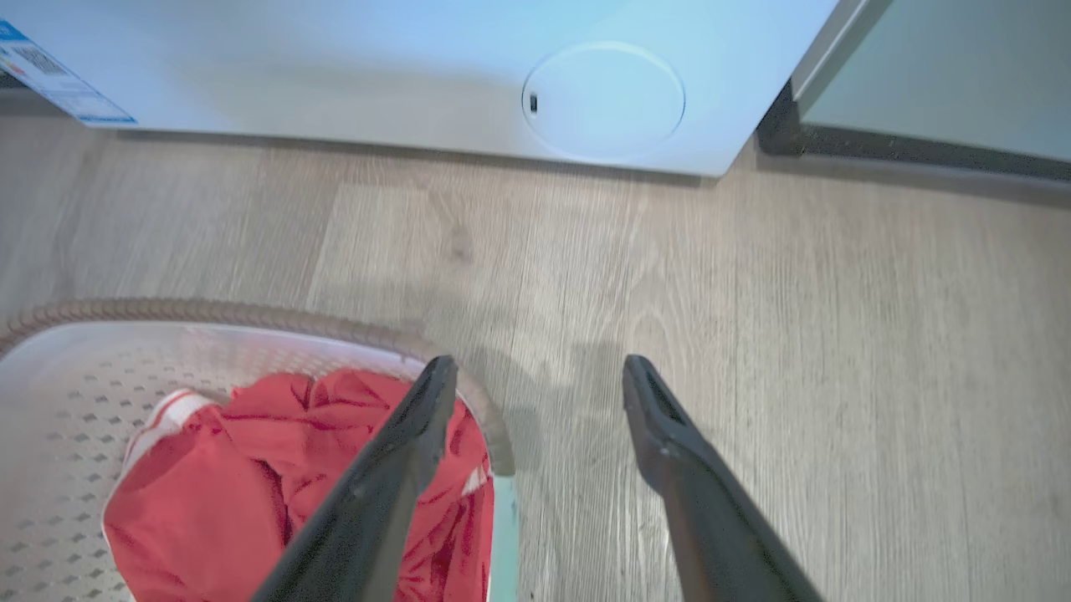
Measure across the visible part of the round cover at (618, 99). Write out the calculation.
Real size ≈ 10.5 cm
Endpoints: (524, 95), (683, 102)
Apparent size = √((683 − 524)² + (102 − 95)²) = 159 px
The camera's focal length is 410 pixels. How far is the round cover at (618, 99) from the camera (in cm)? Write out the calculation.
Depth = focal length × real size ÷ apparent size = 410 × 10.5 ÷ 159 = 27.1 cm
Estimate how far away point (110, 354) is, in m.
0.23
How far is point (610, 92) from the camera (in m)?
0.27
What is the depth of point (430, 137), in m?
0.34
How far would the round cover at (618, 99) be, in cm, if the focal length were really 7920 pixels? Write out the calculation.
Depth = focal length × real size ÷ apparent size = 7920 × 10.5 ÷ 159 = 523.0 cm
